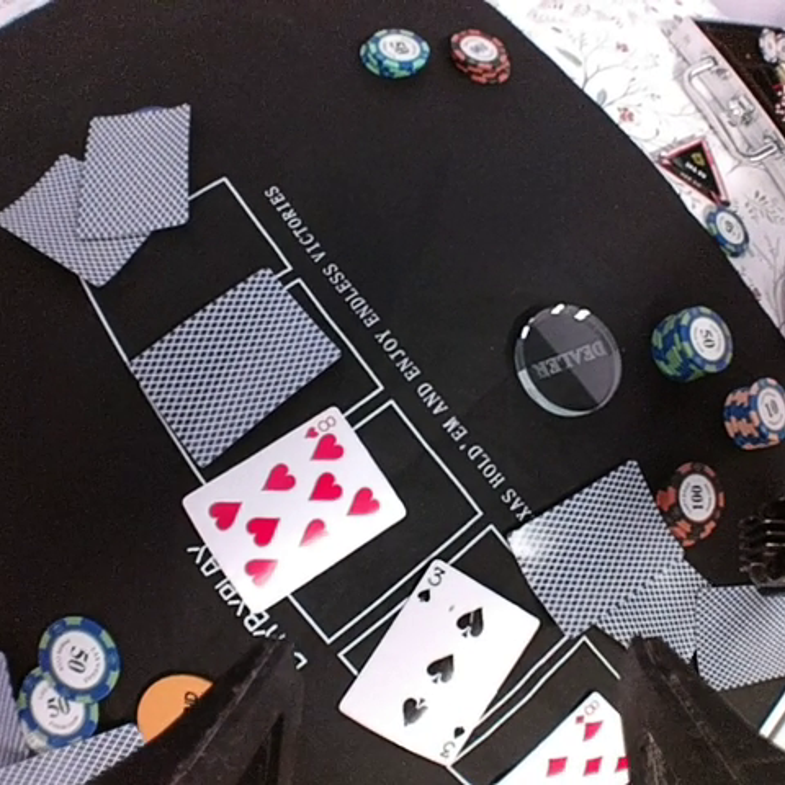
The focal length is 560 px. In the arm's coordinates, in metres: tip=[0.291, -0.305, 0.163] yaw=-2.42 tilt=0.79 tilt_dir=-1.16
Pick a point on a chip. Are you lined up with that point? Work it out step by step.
Chip: pixel (80, 663)
Where the gripper would land, going straight down: (359, 599)
Offset right in the picture ≈ -0.129 m
Offset up in the picture ≈ -0.040 m
Picture right, in the arm's axes = (cos(yaw), sin(yaw)) = (cos(-2.42), sin(-2.42)) = (-0.751, -0.661)
Picture up, in the arm's axes = (-sin(yaw), cos(yaw)) = (0.661, -0.751)
Move = offset right * picture right + offset up * picture up = -0.129 * (-0.751, -0.661) + (-0.040) * (0.661, -0.751) = (0.070, 0.115) m
Target = tip + move = (0.291, -0.305) + (0.070, 0.115) = (0.361, -0.190) m
Distance to move = sqrt(0.070^2 + 0.115^2) = 0.135 m
Lined up (within 0.02 m)? 0.135 >= 0.02, so no
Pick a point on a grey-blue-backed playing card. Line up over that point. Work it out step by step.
Grey-blue-backed playing card: pixel (229, 363)
Where the gripper would land, going straight down: (359, 599)
Offset right in the picture ≈ -0.066 m
Offset up in the picture ≈ 0.105 m
Picture right, in the arm's axes = (cos(yaw), sin(yaw)) = (cos(-2.42), sin(-2.42)) = (-0.751, -0.661)
Picture up, in the arm's axes = (-sin(yaw), cos(yaw)) = (0.661, -0.751)
Move = offset right * picture right + offset up * picture up = -0.066 * (-0.751, -0.661) + 0.105 * (0.661, -0.751) = (0.119, -0.035) m
Target = tip + move = (0.291, -0.305) + (0.119, -0.035) = (0.410, -0.340) m
Distance to move = sqrt(0.119^2 + (-0.035)^2) = 0.124 m
Lined up to begin with (within 0.02 m)? 0.124 >= 0.02, so no
